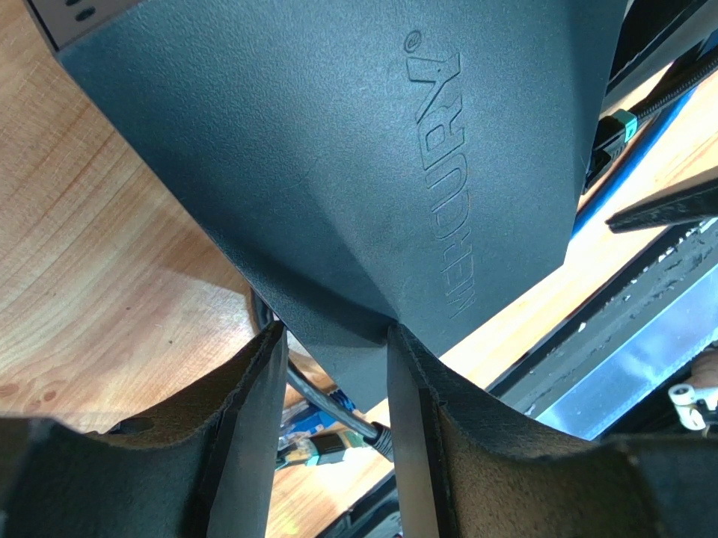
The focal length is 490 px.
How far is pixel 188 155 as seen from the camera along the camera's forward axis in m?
0.072

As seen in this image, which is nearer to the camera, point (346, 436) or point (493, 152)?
point (493, 152)

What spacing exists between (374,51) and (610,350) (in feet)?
1.421

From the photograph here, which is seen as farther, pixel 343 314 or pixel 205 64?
pixel 343 314

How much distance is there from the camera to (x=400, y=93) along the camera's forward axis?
0.278 feet

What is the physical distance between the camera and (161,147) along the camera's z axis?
6.9 centimetres

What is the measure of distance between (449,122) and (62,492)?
8.7 cm

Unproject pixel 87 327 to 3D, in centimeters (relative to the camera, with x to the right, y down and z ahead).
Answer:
(-7.1, 1.5, 12.2)

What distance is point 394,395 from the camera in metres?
0.121

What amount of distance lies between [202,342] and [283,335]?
0.036 metres

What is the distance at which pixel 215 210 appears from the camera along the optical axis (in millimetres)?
82

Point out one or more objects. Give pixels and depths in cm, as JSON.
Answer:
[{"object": "switch", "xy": [346, 168], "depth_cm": 9.1}]

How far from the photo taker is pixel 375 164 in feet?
0.308

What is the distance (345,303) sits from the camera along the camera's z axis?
12.4 cm

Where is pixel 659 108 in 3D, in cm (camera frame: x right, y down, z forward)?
(10.7, -5.7, 17.7)

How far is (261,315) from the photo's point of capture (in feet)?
0.503

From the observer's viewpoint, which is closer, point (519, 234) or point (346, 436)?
point (519, 234)

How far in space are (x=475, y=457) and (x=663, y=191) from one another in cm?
12.3
